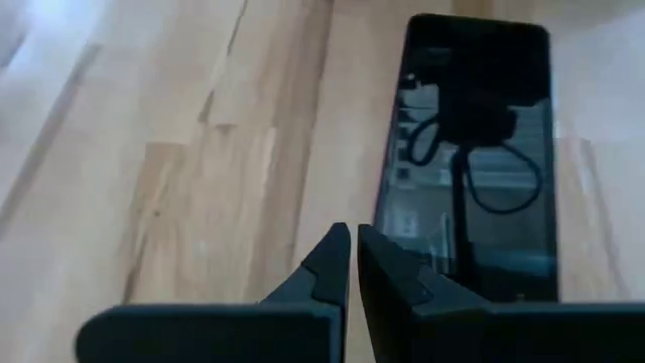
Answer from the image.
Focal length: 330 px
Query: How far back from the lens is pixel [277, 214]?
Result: about 149 millimetres
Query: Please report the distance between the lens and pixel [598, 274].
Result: about 128 millimetres
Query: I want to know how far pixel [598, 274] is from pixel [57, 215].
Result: about 243 millimetres
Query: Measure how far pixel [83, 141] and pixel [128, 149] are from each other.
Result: about 28 millimetres
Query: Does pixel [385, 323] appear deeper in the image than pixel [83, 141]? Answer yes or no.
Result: no
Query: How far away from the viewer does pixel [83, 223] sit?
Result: about 156 millimetres
